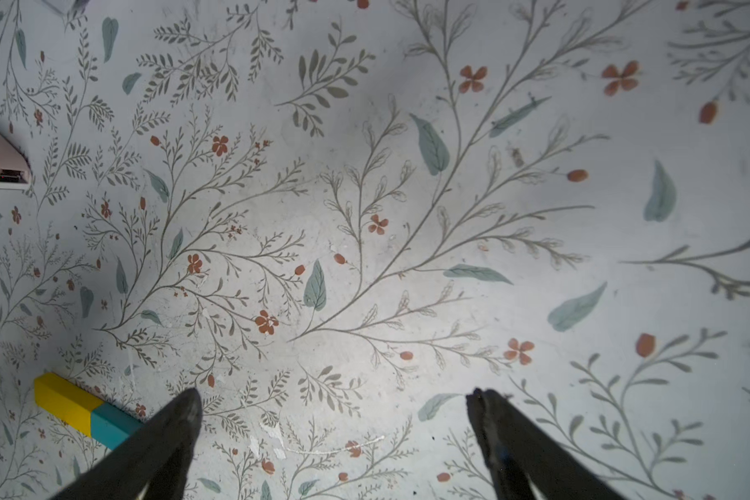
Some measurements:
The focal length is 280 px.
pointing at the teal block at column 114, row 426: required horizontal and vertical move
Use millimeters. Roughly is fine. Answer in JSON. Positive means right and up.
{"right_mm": -218, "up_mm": -172}
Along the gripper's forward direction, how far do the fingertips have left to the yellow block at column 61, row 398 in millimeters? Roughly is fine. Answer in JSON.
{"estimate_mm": 126}
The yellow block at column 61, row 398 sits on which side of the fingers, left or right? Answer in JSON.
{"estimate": "left"}
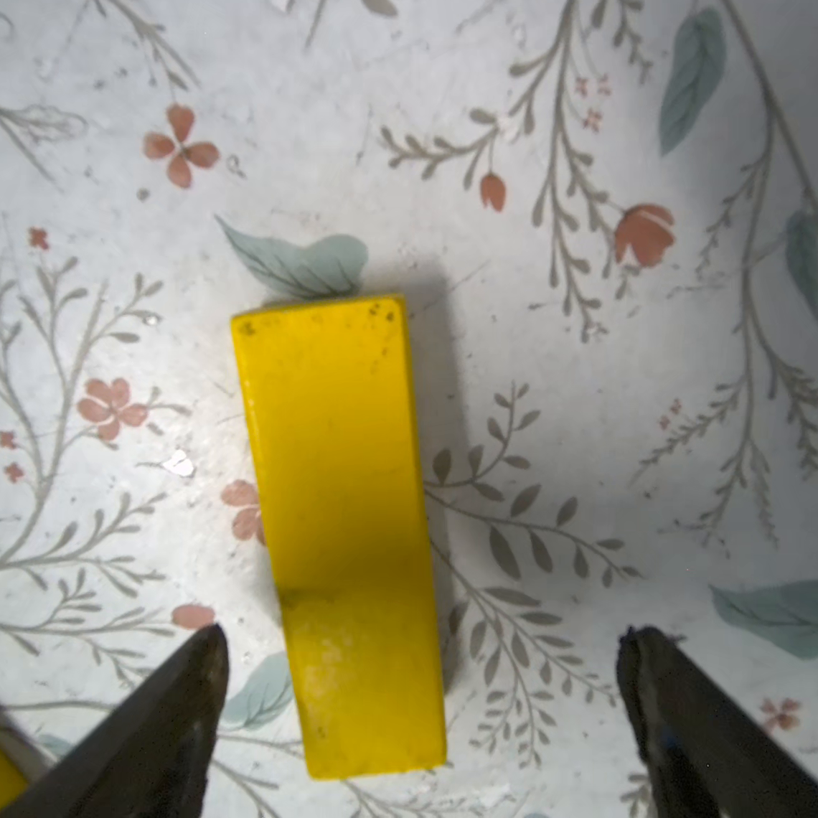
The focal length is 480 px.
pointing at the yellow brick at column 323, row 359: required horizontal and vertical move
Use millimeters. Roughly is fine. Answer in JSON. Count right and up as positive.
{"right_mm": -20, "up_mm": 55}
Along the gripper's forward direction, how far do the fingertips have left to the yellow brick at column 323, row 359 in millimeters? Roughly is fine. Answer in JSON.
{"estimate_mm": 11}
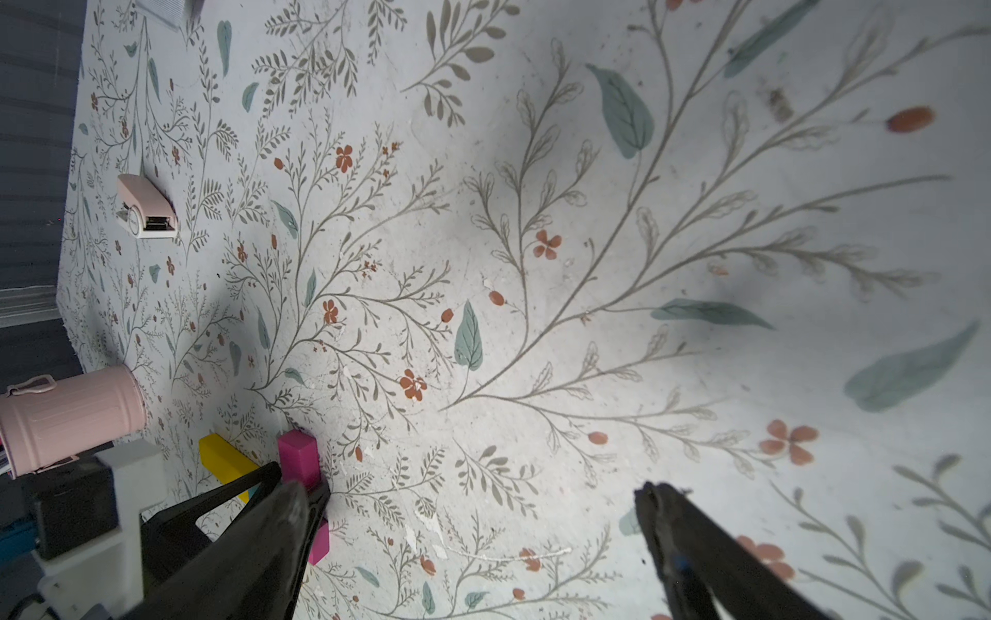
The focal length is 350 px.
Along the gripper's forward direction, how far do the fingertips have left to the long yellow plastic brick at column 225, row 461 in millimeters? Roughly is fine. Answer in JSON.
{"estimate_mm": 169}
